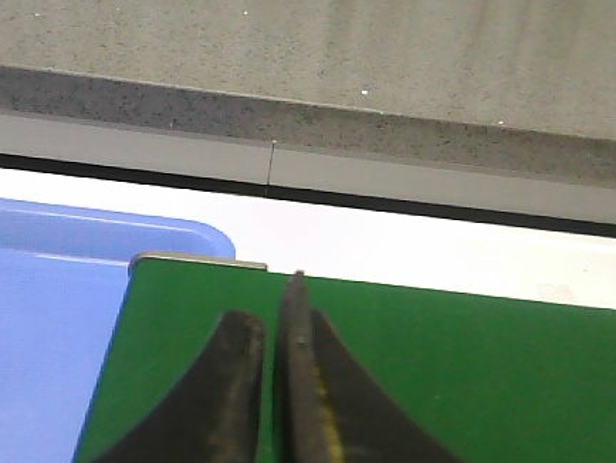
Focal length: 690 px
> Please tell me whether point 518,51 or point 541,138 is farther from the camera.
point 518,51
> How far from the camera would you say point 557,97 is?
about 61.8 cm
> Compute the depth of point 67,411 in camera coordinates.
about 39.5 cm
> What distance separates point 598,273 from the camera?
about 57.5 cm
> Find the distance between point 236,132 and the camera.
about 55.9 cm
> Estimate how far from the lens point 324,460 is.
about 7.4 cm
